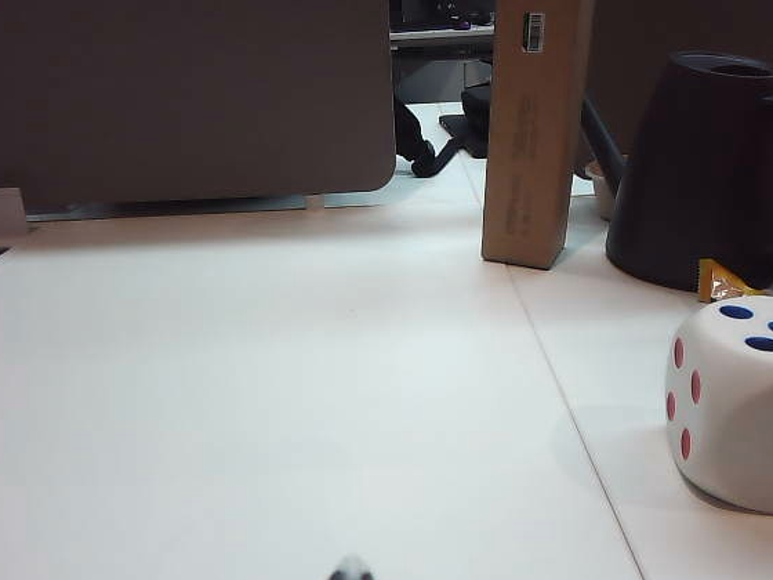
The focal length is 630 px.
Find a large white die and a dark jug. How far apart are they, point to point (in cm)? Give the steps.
Large white die: at (761, 401), depth: about 28.0 cm
Dark jug: at (704, 166), depth: about 50.8 cm
Offset in the image plane: about 18.2 cm
Depth offset = 50.8 - 28.0 = 22.8 cm
Straight-line distance = sqrt(offset in the image plane^2 + depth offset^2) = sqrt(18.2^2 + 22.8^2) = 29.2 cm
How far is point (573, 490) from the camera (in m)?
0.328
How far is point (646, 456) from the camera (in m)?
0.350
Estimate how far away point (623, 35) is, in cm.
69.4
